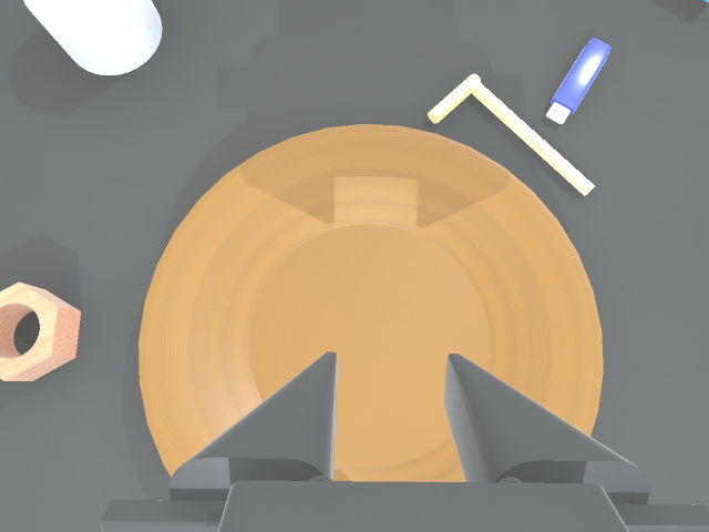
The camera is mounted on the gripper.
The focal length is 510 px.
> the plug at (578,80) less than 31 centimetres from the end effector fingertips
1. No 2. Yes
2
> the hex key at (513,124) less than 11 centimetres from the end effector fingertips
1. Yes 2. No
2
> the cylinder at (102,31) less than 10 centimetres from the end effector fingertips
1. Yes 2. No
2
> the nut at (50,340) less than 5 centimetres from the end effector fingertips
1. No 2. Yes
1
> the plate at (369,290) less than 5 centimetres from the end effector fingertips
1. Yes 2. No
2
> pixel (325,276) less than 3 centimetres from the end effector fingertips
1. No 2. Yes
1
